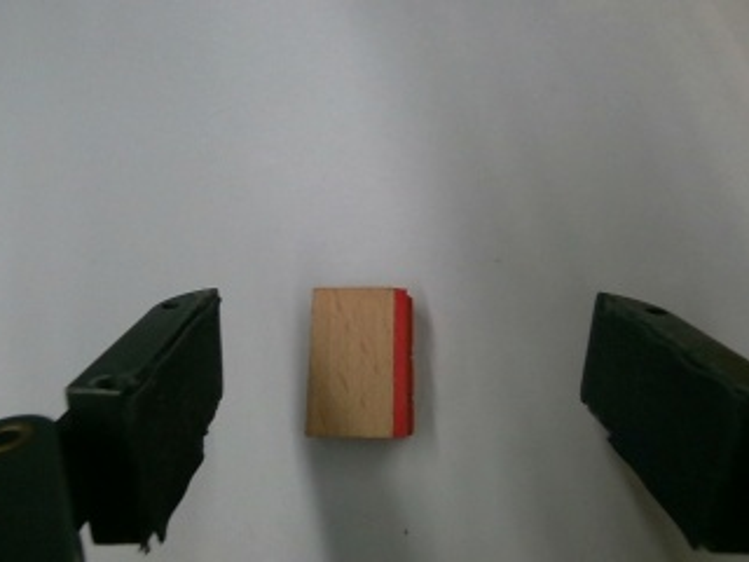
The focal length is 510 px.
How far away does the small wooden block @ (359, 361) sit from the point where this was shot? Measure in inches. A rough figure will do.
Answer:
about 5 in
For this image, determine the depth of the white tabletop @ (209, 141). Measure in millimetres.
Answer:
about 158 mm
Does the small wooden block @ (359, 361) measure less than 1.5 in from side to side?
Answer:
yes
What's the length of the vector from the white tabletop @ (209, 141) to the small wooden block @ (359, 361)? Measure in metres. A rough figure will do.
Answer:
about 0.09 m
